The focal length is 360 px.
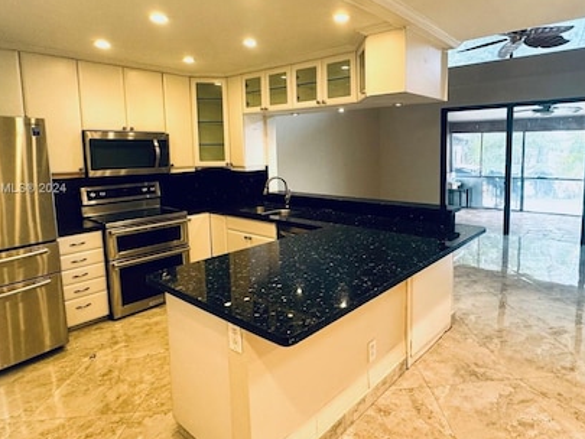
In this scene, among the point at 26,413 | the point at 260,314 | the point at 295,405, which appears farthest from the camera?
the point at 26,413

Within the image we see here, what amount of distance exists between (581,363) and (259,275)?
7.59 feet

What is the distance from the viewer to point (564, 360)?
2.37m

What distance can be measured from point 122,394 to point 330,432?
1359mm

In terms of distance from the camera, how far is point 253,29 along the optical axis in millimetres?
2611

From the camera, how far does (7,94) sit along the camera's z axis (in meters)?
3.16

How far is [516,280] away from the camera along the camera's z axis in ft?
12.4

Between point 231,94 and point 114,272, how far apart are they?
2218mm

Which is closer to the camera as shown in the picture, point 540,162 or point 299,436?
point 299,436

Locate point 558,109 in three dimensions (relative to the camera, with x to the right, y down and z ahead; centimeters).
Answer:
(432, -179, 515)

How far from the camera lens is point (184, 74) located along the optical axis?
162 inches

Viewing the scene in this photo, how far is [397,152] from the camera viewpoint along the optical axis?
6.87 m

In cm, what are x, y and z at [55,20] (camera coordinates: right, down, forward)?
(-155, -135, 258)

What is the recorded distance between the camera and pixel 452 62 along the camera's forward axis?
227 inches

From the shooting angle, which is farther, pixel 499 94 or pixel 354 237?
pixel 499 94

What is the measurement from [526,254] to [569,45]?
313cm

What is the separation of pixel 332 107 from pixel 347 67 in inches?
16.6

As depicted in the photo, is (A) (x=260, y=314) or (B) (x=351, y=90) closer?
(A) (x=260, y=314)

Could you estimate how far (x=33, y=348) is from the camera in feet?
9.71

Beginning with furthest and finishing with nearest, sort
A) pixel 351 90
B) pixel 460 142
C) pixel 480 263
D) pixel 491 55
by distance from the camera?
1. pixel 460 142
2. pixel 491 55
3. pixel 480 263
4. pixel 351 90

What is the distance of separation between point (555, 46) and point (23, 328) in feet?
20.9

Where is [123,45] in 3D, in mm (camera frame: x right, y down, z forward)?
(-1369, -1468, 3137)

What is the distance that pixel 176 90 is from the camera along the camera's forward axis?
161 inches
